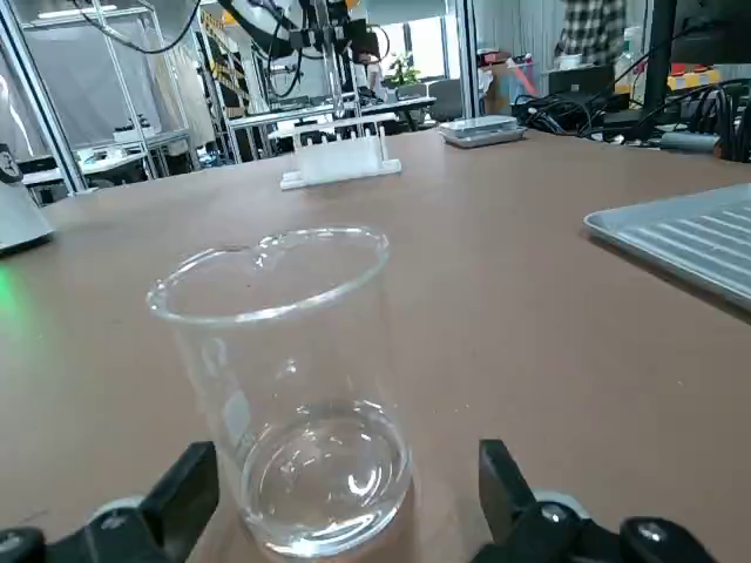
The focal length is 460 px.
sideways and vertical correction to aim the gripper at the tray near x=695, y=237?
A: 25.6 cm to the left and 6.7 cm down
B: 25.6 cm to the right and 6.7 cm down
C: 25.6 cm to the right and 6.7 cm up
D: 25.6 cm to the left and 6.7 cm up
C: 25.6 cm to the right and 6.7 cm up
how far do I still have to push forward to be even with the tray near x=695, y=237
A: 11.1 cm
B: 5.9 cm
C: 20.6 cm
C: 20.6 cm
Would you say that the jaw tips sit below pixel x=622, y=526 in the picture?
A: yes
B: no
B: no
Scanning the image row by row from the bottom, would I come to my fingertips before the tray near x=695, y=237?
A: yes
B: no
A: yes
